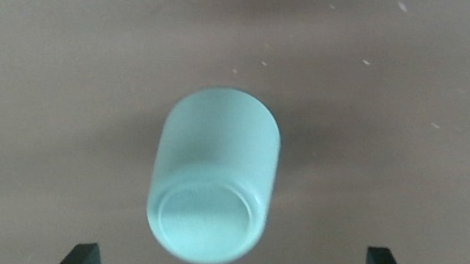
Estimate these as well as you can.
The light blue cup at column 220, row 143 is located 3 in from the end effector's fingertips.
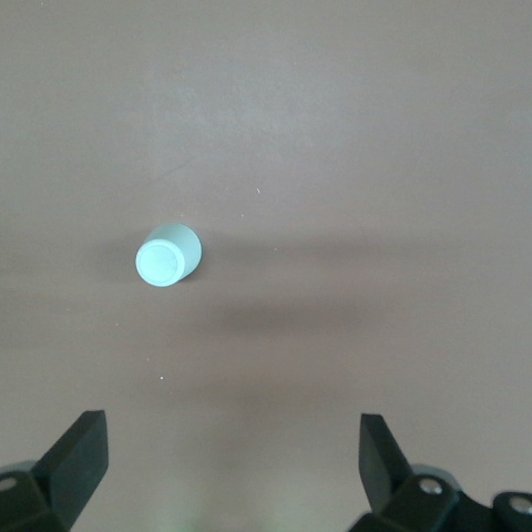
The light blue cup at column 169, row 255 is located 14 in from the end effector's fingertips.
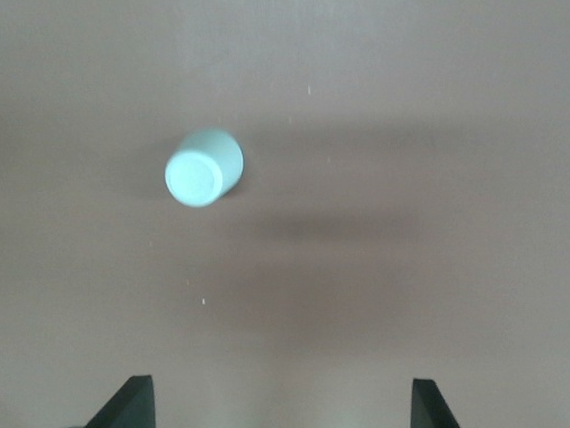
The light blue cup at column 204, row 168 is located 12 in from the end effector's fingertips.
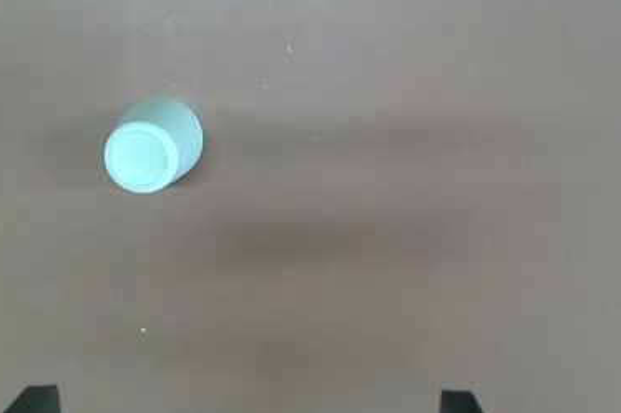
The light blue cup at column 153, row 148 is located 13 in from the end effector's fingertips.
